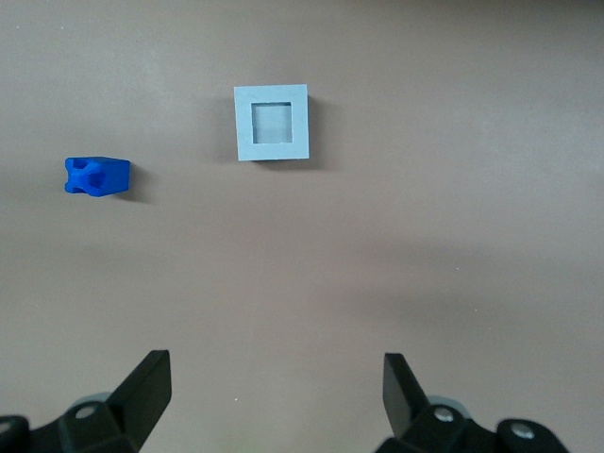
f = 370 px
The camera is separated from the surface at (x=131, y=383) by 11.0cm.
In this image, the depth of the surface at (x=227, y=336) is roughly 59.8cm.
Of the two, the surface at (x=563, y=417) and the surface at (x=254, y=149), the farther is the surface at (x=563, y=417).
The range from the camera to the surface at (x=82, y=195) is 55.0cm.
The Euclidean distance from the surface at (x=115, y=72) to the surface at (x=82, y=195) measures 19.0cm.
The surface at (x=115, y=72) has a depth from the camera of 51.6cm.
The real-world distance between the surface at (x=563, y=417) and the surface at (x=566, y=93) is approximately 54.2cm.
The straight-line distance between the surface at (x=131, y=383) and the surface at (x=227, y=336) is 51.1cm.
